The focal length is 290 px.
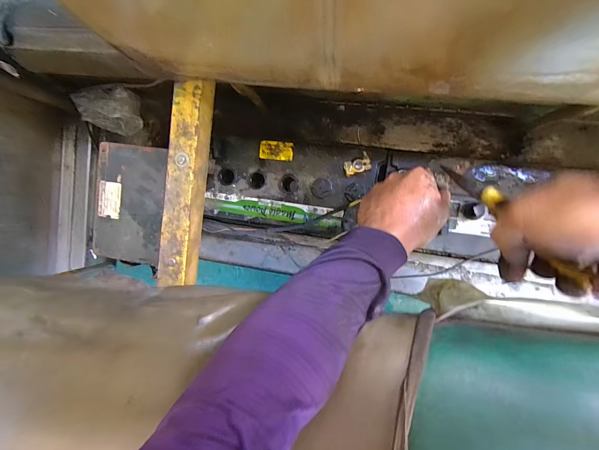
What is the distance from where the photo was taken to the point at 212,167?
545 millimetres

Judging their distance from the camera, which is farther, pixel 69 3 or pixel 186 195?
pixel 186 195

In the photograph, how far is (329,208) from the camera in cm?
52.5

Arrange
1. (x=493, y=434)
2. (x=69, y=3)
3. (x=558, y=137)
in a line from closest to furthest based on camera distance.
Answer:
(x=493, y=434), (x=69, y=3), (x=558, y=137)

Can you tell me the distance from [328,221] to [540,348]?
336 millimetres

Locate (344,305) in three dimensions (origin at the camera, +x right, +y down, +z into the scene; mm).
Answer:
(40, 71, 253)

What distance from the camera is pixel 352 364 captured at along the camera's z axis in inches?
10.55

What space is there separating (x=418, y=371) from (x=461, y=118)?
18.94 inches

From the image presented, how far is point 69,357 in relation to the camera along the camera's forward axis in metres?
0.273

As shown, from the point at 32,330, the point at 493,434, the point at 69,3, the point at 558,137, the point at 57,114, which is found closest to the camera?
the point at 493,434

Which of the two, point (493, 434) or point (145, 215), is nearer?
point (493, 434)

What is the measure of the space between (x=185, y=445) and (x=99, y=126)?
671 mm

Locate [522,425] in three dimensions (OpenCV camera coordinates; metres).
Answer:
(0.176, 0.158, 0.225)

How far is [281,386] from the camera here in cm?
20.1

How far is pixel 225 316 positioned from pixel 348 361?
13.0 centimetres

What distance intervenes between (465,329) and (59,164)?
0.839m

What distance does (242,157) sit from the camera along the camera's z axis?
54.9 cm

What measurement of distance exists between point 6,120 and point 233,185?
434 mm

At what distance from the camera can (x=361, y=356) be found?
0.269 m

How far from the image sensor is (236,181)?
552 millimetres

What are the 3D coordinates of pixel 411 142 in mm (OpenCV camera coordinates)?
(218, -161, 555)

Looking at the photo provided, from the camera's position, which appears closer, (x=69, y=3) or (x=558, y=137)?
(x=69, y=3)

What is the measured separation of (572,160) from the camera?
512 mm
